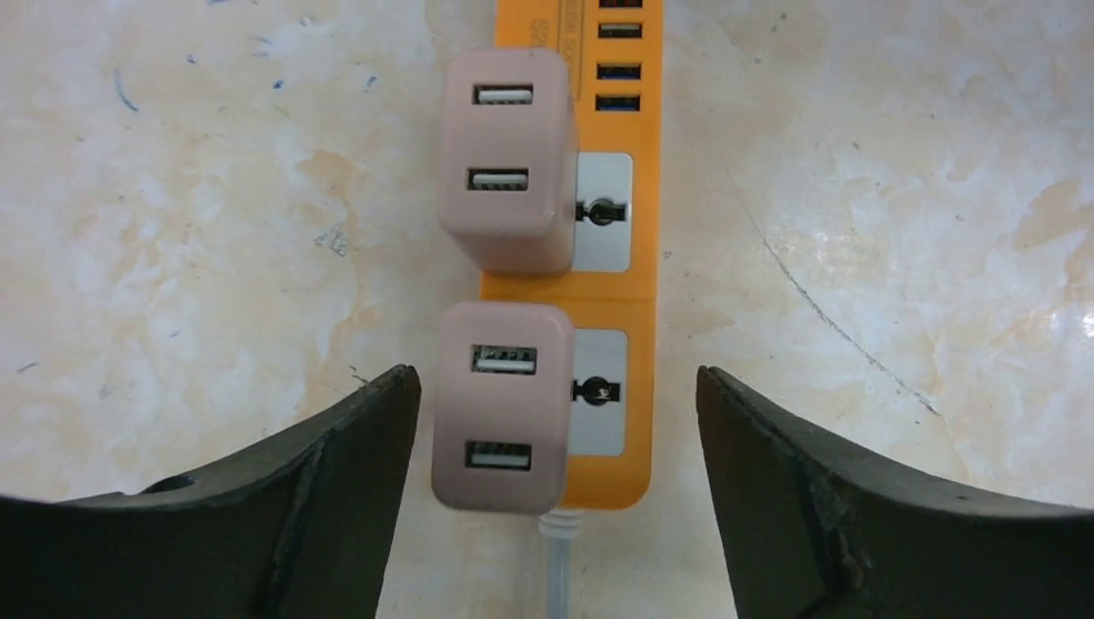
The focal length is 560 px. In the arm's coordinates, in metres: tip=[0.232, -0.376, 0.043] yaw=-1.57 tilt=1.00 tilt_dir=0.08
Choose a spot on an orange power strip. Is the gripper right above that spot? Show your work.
Orange power strip: at (605, 35)
Where the gripper would land: (556, 381)
Error right in the image ~ 0.013 m
Error up in the image ~ 0.099 m
Image right, in the arm's axes = (cos(yaw), sin(yaw)) = (cos(-1.57), sin(-1.57)) = (0.001, -1.000)
Image up, in the arm's axes = (-sin(yaw), cos(yaw)) = (1.000, 0.001)
Move = error right * image right + error up * image up = 0.013 * (0.001, -1.000) + 0.099 * (1.000, 0.001) = (0.099, -0.013) m
New position = tip + move = (0.232, -0.376) + (0.099, -0.013) = (0.331, -0.389) m
Length of the move = sqrt(0.099**2 + (-0.013)**2) = 0.100 m
Lined up (within 0.02 m)? 0.100 >= 0.02, so no
